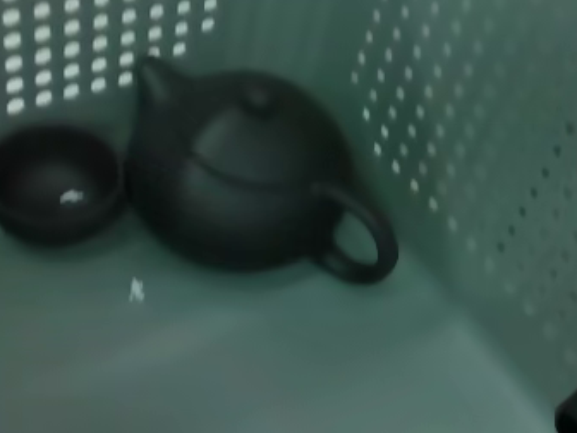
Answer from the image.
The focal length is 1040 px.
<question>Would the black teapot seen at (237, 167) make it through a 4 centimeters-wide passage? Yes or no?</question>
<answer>No.</answer>
